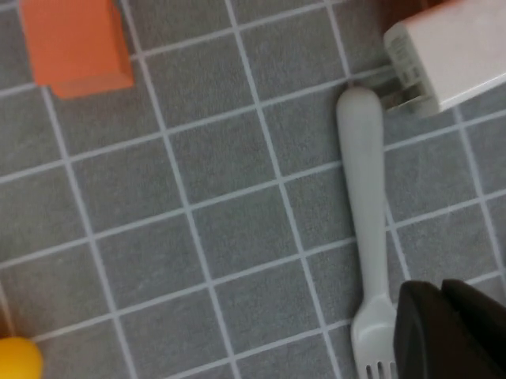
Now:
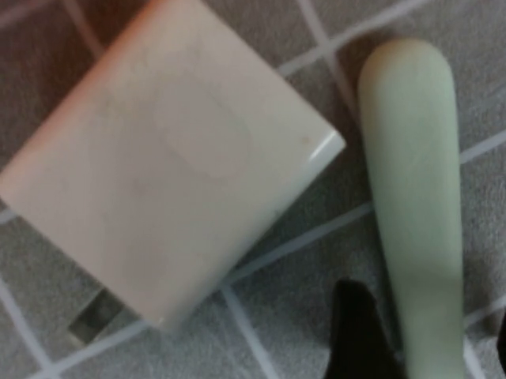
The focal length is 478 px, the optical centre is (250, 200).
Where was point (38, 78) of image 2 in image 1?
[375, 19]
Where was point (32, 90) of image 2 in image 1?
[371, 25]
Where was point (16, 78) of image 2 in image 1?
[365, 17]
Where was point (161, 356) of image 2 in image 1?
[403, 178]
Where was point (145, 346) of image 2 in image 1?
[396, 171]
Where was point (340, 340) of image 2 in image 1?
on the gripper
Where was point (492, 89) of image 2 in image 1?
out of view
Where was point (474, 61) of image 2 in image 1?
out of view
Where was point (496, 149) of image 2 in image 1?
out of view
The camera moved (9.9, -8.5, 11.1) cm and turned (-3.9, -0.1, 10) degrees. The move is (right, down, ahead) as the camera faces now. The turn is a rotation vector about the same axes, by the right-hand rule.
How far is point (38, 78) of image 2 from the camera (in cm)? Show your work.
Match in image 1: (375, 19)
Lens distortion: small
Corrected for the turn = (375, 19) rotated by (3.9, 0.1, -10) degrees = (342, -39)
Disparity in x = 342 − 38 = 304 px
Pixels from centre = 342 − 250 = 92 px
Depth = (focal length × move right − pixels from centre × move ahead) / disparity = (478 × 9.9 − 92 × 11.1) / 304 = (4732.2 − 1021.2) / 304 = 3711 / 304 = 12.2 cm
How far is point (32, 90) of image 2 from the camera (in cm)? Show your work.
Match in image 1: (371, 25)
Lens distortion: small
Corrected for the turn = (371, 25) rotated by (3.9, 0.1, -10) degrees = (339, -32)
Disparity in x = 339 − 32 = 307 px
Pixels from centre = 339 − 250 = 89 px
Depth = (focal length × move right − pixels from centre × move ahead) / disparity = (478 × 9.9 − 89 × 11.1) / 307 = (4732.2 − 987.9) / 307 = 3744.3 / 307 = 12.2 cm
